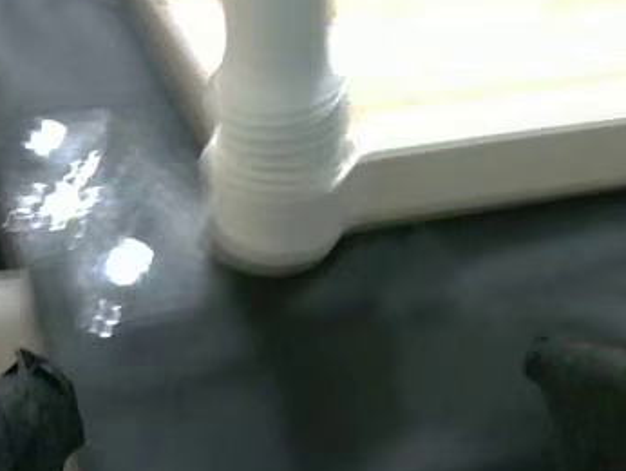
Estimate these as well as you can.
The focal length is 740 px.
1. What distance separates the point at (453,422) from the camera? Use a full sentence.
From the lens, the point at (453,422) is about 208 millimetres away.
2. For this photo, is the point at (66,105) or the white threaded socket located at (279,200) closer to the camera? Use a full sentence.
When the point at (66,105) and the white threaded socket located at (279,200) are compared by distance to the camera, the closer is the white threaded socket located at (279,200).
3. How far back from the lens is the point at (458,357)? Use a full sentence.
The camera is separated from the point at (458,357) by 227 millimetres.
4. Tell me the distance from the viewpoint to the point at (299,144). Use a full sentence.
In camera coordinates, the point at (299,144) has a depth of 230 millimetres.
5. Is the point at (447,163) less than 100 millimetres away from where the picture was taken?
no
